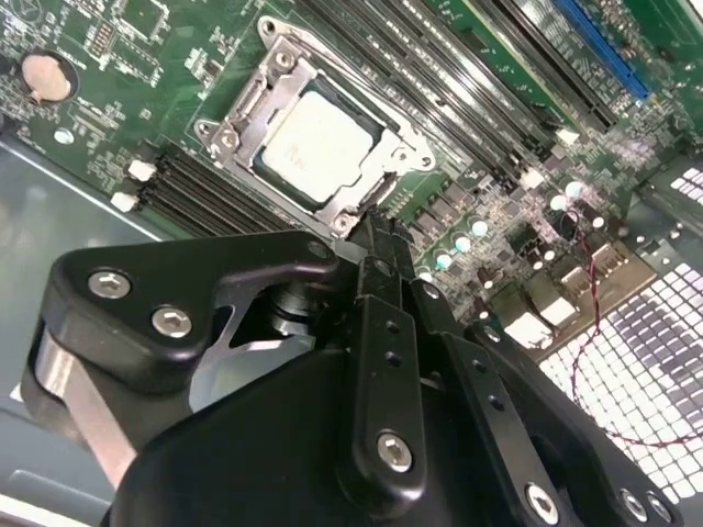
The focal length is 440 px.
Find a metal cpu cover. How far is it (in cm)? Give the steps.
Position in the image: (281, 129)
Edges: (243, 87), (396, 181)
Apparent span = √((396 − 243)² + (181 − 87)²) = 180 px
Actual span ≈ 8.3 cm
Depth = focal length × actual span / apparent span = 440 × 8.3 / 180 = 20.3 cm
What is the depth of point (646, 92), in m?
0.191
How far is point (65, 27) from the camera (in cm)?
18.7
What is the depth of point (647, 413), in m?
0.180
